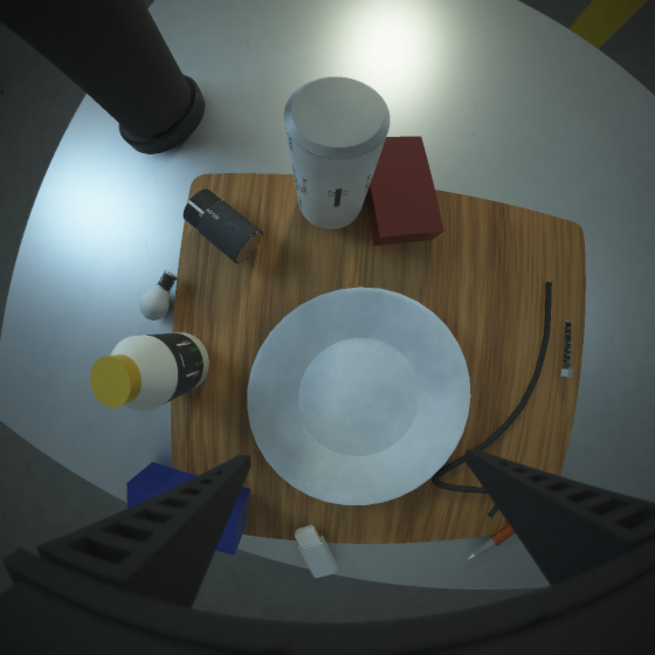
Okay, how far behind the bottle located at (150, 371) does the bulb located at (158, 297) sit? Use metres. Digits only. 0.067
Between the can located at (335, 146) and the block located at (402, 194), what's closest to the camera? can
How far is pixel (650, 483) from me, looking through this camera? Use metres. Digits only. 0.288
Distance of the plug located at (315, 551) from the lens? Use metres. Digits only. 0.263
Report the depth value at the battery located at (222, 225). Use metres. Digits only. 0.241
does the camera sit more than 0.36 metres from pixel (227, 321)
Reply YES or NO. NO
